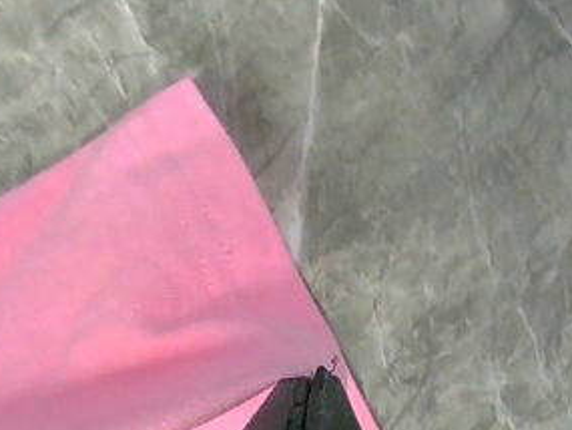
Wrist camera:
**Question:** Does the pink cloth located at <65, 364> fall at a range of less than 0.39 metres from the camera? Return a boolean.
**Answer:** true

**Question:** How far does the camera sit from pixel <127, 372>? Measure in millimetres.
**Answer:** It's roughly 238 millimetres from the lens.

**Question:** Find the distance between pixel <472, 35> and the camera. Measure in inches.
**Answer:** Approximately 9.6 inches.

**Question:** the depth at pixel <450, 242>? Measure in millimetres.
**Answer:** It's roughly 249 millimetres from the lens.

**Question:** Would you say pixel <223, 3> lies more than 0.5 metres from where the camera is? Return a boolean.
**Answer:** false

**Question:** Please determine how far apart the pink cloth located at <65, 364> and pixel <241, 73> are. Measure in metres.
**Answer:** Roughly 0.101 metres.

